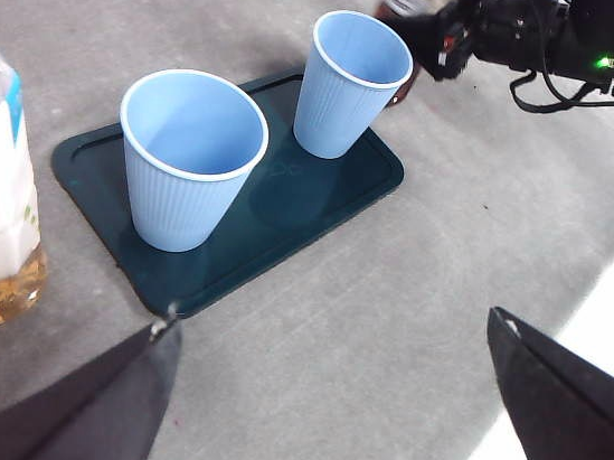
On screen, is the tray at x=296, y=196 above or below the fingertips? Above.
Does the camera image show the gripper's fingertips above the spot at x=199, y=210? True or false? False.
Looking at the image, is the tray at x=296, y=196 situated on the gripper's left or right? Left.
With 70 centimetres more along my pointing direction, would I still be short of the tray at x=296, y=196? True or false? False.
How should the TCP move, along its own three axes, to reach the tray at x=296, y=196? Left 3.5 centimetres, then down 7.5 centimetres, then forward 30.3 centimetres.
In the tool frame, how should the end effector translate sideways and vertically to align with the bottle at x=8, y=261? Left 16.6 centimetres, then down 4.6 centimetres.
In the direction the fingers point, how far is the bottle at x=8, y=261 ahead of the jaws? Approx. 12.5 centimetres.
